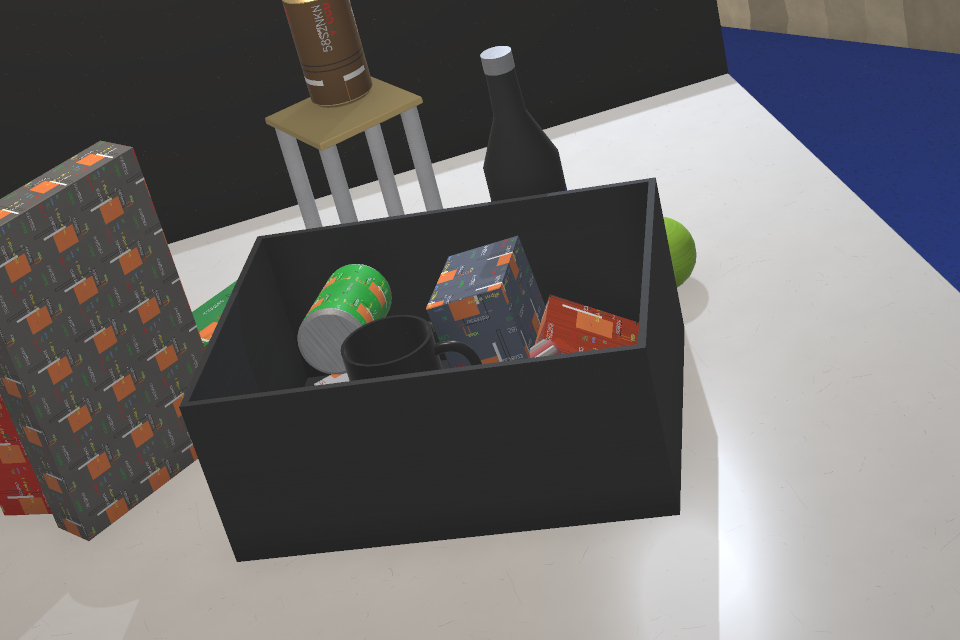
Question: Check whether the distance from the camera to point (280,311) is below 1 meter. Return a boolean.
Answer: False

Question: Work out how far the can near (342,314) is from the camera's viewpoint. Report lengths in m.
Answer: 1.57

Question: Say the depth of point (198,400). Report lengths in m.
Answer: 1.49

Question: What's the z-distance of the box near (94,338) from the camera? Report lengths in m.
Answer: 1.59

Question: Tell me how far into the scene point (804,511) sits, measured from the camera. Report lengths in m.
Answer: 1.43

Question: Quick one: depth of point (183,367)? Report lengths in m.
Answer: 1.68

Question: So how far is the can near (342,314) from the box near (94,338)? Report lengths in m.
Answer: 0.23

